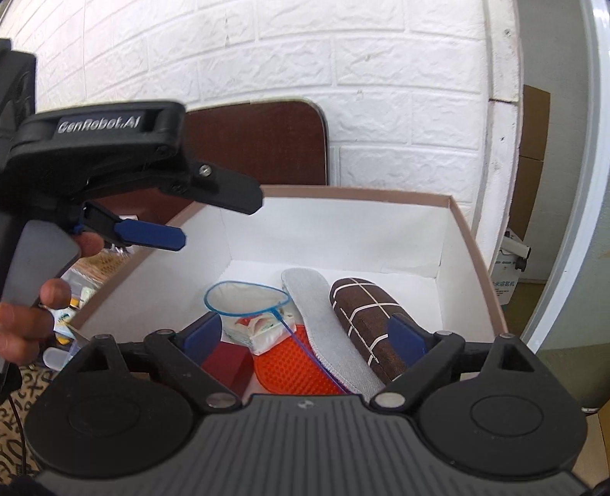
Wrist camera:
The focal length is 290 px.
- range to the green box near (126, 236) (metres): no green box in view
- pixel of the grey insole: (325, 325)
- the red box distance to camera (metres): 0.226
- the spot at (363, 97) / the spot at (424, 250) distance (metres): 0.202
- measured depth of the white cardboard box near (471, 244) (metres): 0.212
- depth of the spot at (351, 234) (metres): 0.345
